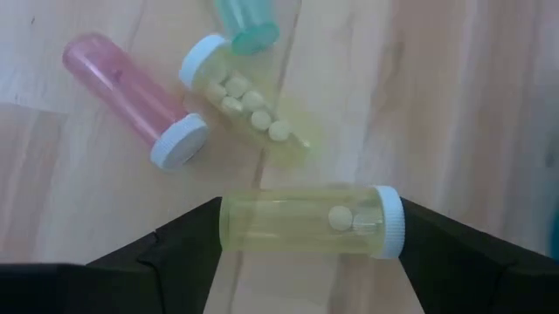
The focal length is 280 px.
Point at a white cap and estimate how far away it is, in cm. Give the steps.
Pixel: (181, 140)
Opposite edges: (157, 165), (202, 120)
Size in pixels = sqrt((202 - 157)^2 + (165 - 120)^2) = 64 px
True size ≈ 2.5 cm
Depth = focal length * true size / size in pixels = 280 * 2.5 / 64 = 10.9 cm
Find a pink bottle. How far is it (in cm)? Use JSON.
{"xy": [169, 127], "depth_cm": 11.2}
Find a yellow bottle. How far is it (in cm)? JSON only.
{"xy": [334, 221], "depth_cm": 9.5}
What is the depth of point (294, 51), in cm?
13.9
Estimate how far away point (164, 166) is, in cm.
11.6
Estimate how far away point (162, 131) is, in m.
0.12
